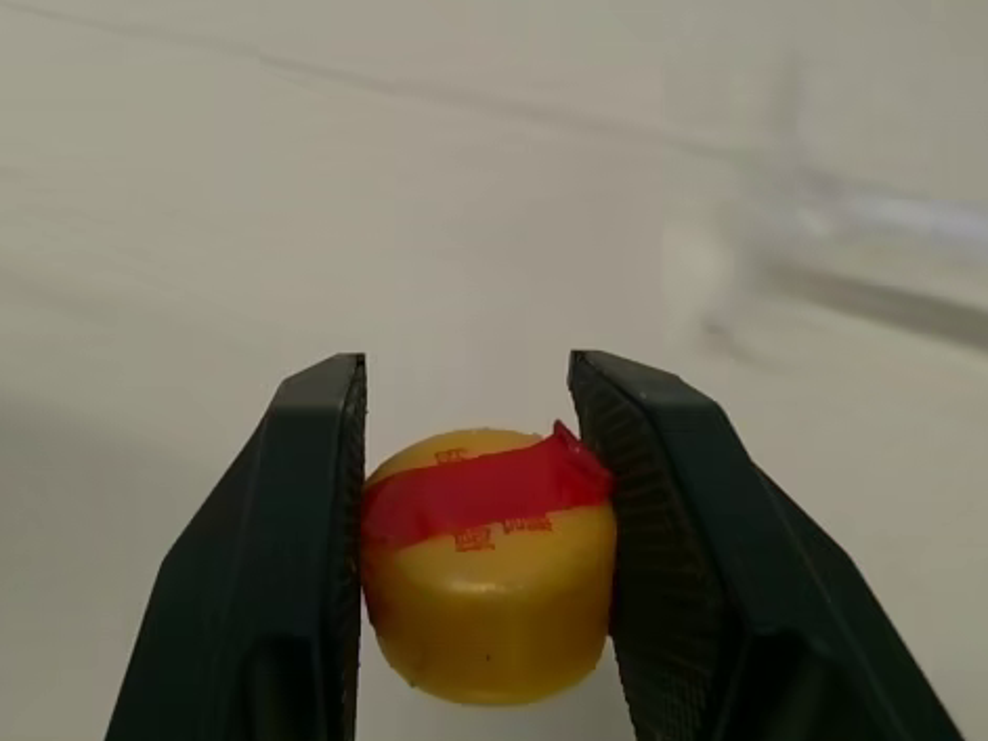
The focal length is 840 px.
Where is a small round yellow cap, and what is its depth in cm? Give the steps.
Position in the image: (481, 563)
Opposite edges: (488, 429), (488, 704)
Size in pixels = 704 − 429 = 275 px
Real size ≈ 2.5 cm
Depth = focal length × real size ÷ size in pixels = 840 × 2.5 ÷ 275 = 7.6 cm
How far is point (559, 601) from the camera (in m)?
0.07
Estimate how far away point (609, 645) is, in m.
0.13
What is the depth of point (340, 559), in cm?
6.5
